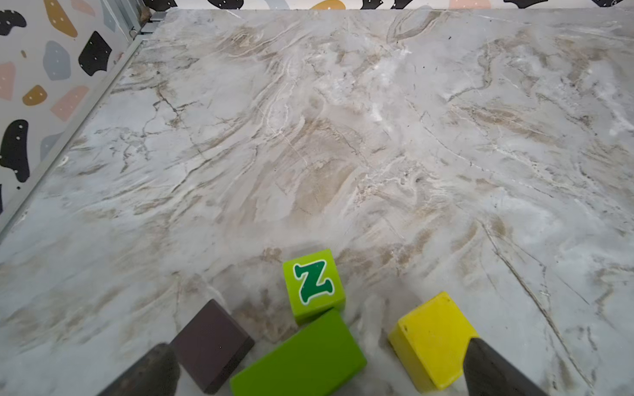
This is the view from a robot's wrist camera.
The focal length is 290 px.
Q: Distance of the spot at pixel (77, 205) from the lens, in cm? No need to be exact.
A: 21
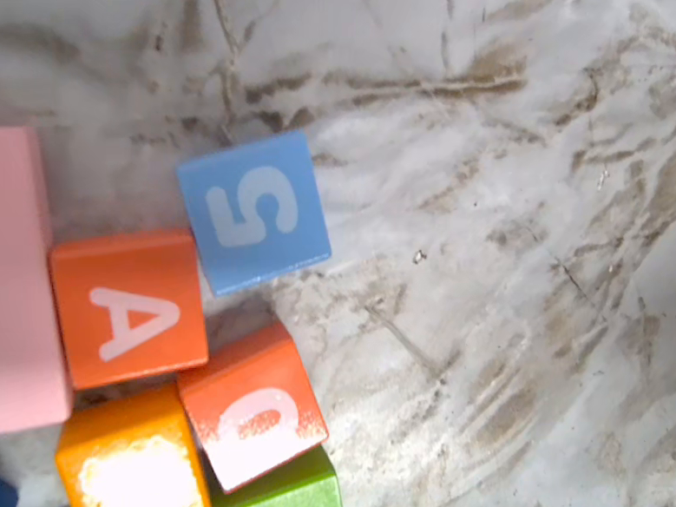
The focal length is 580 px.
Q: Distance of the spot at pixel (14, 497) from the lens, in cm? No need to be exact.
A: 14
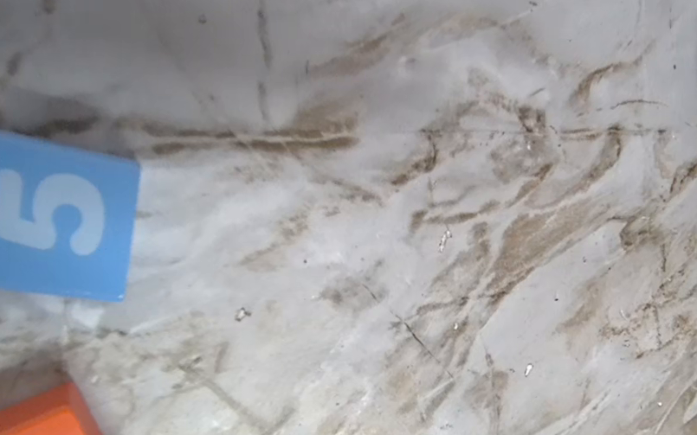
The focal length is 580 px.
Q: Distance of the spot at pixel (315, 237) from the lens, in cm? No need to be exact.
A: 17
